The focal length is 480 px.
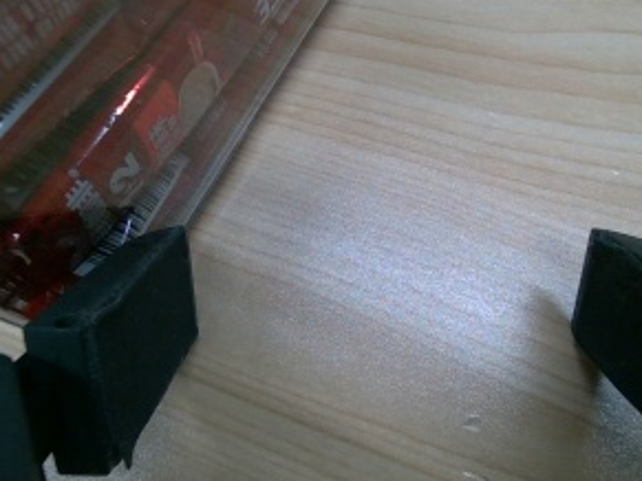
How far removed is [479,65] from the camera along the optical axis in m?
0.132

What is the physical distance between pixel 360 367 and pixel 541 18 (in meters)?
0.116

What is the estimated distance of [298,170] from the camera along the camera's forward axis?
0.119m

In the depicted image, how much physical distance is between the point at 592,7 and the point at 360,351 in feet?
0.411

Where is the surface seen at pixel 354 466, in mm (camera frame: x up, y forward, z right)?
(-42, 90, 6)

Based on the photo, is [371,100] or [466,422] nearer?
[466,422]

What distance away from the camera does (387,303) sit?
103 mm

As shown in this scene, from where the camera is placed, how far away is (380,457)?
9.0 cm

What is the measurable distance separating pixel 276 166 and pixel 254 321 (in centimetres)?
3.9

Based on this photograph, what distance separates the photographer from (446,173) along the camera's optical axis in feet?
0.382

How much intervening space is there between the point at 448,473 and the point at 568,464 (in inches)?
0.88

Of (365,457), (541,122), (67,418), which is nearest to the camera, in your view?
(67,418)

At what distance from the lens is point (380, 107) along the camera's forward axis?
0.126m

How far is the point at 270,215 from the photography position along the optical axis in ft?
0.375

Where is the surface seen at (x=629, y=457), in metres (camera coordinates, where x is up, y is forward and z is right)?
(-0.041, 0.087, 0.058)

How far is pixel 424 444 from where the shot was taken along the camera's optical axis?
0.090 meters

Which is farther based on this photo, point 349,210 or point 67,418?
point 349,210

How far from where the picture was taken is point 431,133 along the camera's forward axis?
122mm

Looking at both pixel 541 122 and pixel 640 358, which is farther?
pixel 541 122

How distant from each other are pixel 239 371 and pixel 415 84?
0.285 ft

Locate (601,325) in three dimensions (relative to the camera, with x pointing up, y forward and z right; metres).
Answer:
(-0.015, 0.080, 0.048)

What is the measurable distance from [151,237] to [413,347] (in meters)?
0.055

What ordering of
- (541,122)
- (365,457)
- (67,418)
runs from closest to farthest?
1. (67,418)
2. (365,457)
3. (541,122)
